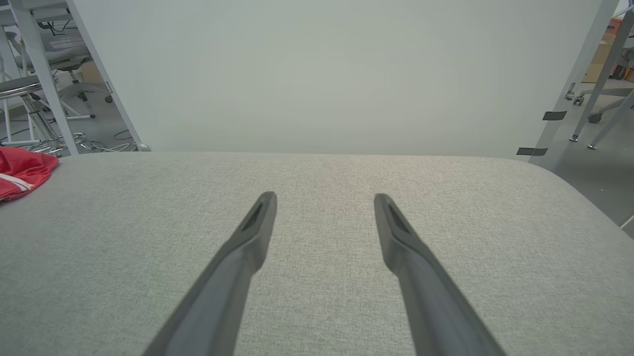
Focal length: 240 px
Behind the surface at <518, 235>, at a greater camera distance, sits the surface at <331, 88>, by thirty-one centimetres.
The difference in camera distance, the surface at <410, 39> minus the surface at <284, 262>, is twenty-four centimetres.
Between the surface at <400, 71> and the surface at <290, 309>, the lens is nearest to the surface at <290, 309>.
